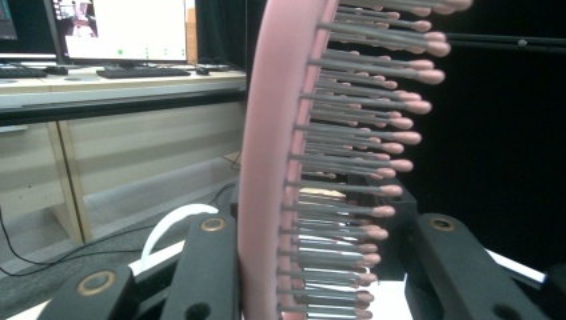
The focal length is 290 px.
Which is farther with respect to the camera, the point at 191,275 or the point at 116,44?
the point at 116,44

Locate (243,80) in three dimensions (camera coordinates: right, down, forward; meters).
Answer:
(-0.235, -0.469, 1.707)

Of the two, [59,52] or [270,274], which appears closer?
[270,274]

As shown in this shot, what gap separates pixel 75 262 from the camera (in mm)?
1246

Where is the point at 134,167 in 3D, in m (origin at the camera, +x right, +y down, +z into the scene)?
(-0.737, 0.035, 1.424)

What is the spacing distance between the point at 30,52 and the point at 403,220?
1.71 m

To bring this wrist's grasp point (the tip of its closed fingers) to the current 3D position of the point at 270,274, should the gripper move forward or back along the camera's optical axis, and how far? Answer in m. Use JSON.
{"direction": "back", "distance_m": 0.050}

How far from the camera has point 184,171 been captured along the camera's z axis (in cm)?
178.0

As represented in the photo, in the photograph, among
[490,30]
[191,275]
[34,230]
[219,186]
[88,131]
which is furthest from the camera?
[219,186]

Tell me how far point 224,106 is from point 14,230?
3.848 ft

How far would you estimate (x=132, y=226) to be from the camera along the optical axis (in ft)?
4.98

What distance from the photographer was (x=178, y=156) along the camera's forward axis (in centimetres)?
158.7

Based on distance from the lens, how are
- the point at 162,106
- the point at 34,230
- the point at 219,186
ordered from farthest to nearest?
the point at 219,186 > the point at 34,230 > the point at 162,106

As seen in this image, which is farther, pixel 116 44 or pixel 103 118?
pixel 116 44

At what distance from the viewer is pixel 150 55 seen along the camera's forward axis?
61.92 inches

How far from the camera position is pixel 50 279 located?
3.780 feet

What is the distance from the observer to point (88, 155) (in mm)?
1253

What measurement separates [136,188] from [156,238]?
1.52 m

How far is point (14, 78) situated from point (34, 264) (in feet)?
2.47

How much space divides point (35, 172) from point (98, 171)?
227 mm

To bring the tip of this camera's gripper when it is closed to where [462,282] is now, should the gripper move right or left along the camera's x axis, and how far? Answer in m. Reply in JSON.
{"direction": "right", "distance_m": 0.024}

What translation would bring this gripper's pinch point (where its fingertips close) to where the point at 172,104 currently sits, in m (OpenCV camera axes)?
(-0.409, -0.209, 0.931)

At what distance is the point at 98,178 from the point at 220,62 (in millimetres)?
1132

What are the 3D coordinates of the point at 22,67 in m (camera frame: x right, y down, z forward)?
(-1.112, -0.396, 1.224)

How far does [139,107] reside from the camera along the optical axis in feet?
3.17

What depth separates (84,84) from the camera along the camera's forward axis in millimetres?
1125

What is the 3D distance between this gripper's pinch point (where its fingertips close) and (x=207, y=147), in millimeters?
1666
